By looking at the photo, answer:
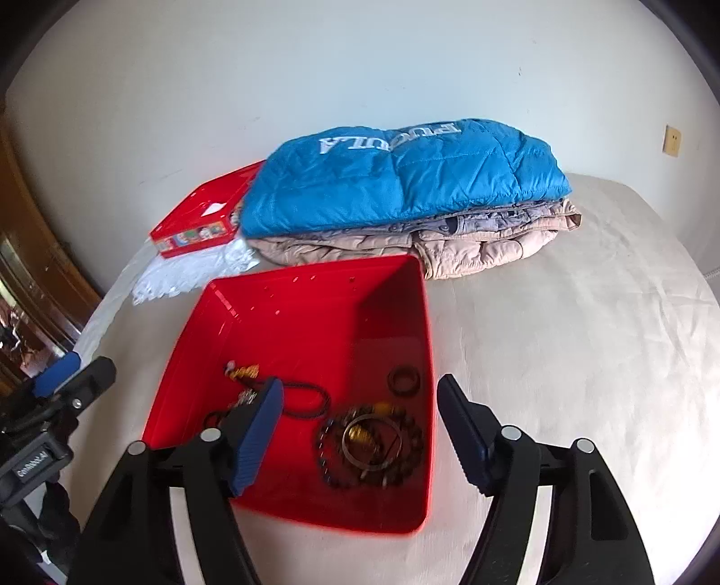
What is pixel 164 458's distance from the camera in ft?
0.200

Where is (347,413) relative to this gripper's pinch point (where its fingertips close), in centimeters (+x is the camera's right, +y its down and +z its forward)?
(-1.2, 5.5, 9.7)

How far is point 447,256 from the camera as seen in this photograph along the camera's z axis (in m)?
0.306

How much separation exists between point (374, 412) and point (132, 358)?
0.417 m

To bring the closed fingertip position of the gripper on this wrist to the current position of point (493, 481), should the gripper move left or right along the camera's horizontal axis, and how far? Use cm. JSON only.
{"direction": "right", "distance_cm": 3.5}

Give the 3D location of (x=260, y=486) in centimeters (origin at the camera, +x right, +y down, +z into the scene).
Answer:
(-9.0, 16.3, 20.0)

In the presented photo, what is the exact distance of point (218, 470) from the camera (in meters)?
0.059

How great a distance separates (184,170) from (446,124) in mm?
665

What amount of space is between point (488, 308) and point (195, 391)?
1.100 feet

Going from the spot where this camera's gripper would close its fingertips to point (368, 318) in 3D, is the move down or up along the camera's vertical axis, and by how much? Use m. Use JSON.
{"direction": "up", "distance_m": 0.024}

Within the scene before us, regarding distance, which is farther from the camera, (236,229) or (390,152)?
(236,229)

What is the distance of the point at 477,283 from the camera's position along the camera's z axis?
0.300m

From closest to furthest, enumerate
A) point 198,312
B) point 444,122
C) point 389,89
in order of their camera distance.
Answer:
point 198,312 < point 444,122 < point 389,89

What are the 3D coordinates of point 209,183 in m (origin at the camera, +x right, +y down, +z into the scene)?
(-0.403, -0.331, 0.609)

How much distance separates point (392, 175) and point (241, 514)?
0.405 meters

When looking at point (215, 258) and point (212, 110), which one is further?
point (212, 110)

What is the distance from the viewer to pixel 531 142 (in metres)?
0.283

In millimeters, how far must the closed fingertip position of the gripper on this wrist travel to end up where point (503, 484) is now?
85

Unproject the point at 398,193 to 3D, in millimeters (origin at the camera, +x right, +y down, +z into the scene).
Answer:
(47, -138, 316)

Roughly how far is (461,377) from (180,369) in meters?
0.281

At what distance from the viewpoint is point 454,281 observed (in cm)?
30.9

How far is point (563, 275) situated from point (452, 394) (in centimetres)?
29.8

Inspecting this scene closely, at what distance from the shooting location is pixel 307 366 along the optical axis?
27.8 cm

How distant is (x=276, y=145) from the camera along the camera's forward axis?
535mm

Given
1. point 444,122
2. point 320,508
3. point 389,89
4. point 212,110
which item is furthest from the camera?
point 212,110

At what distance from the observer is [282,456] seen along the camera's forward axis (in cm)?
21.8

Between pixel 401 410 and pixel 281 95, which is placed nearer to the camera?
pixel 401 410
